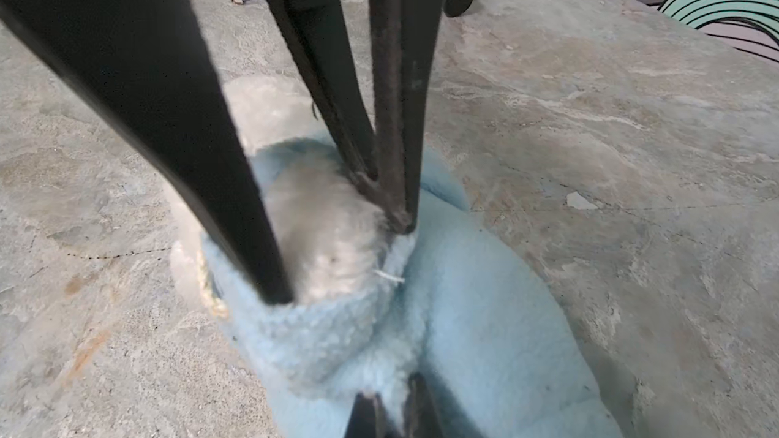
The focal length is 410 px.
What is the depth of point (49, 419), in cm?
19.4
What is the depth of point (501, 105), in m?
0.360
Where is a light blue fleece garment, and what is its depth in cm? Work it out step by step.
Pixel: (470, 322)
Opposite edges: (274, 416), (557, 305)
Size in pixels = √((557 − 274)² + (416 − 305)²) = 304 px
Physical size ≈ 7.8 cm
Distance = focal length × physical size ÷ size in pixels = 410 × 7.8 ÷ 304 = 10.5 cm
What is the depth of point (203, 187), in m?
0.061
